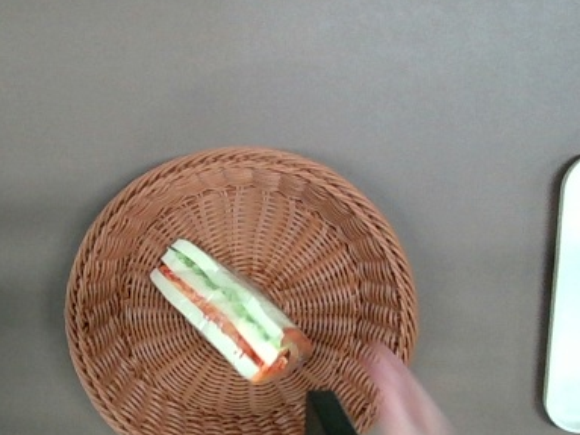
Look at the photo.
Query: In the direction the gripper is pointing, how far off is the basket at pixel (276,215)?
(A) 0.769 m
(B) 0.356 m
Result: (B)
Query: Is the basket left or right of the gripper, and by how much?
(A) left by 0.074 m
(B) right by 0.074 m
Result: (B)
